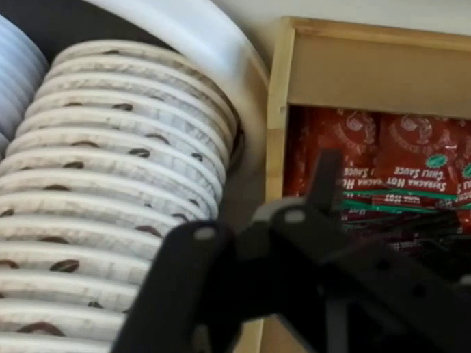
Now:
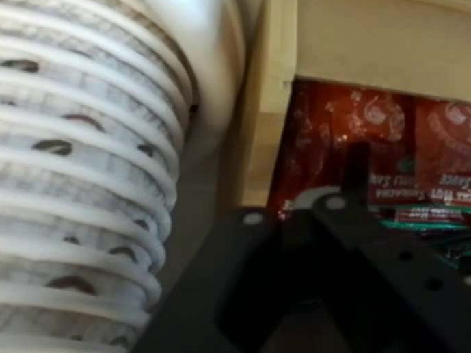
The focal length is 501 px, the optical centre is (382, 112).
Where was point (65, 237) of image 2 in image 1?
[144, 203]
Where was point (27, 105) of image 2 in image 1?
[125, 129]
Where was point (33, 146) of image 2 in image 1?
[128, 152]
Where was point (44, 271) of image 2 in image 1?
[132, 221]
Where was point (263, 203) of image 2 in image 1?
[279, 191]
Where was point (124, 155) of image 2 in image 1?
[181, 158]
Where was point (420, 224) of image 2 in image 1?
[394, 207]
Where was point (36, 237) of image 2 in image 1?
[129, 201]
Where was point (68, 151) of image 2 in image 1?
[147, 155]
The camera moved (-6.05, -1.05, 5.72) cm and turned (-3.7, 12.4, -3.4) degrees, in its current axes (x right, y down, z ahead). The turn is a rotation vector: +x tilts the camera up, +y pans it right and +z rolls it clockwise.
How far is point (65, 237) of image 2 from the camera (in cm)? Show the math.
In image 1: (144, 203)
Lens distortion: small
Without the rotation = (144, 203) rotated by (3.7, -12.4, 3.4) degrees = (-8, 161)
Disparity in y = 161 − 237 = -76 px
Pixels from centre = 161 − 112 = 49 px
Depth = (focal length × move down − pixels from centre × move ahead) ÷ disparity = (501 × (-1.05) − 49 × 5.72) ÷ (-76) = (-526.05 − 280.28) ÷ (-76) = -806.33 ÷ (-76) = 10.6 cm
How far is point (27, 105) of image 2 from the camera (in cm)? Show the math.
In image 1: (125, 129)
Lens distortion: small
Without the rotation = (125, 129) rotated by (3.7, -12.4, 3.4) degrees = (-32, 75)
Disparity in x = -32 − 27 = -59 px
Pixels from centre = -32 − 382 = -414 px
Depth = (focal length × move right − pixels from centre × move ahead) ÷ disparity = (501 × (-6.05) − (-414) × 5.72) ÷ (-59) = (-3031.05 − (-2368.08)) ÷ (-59) = -662.97 ÷ (-59) = 11.2 cm
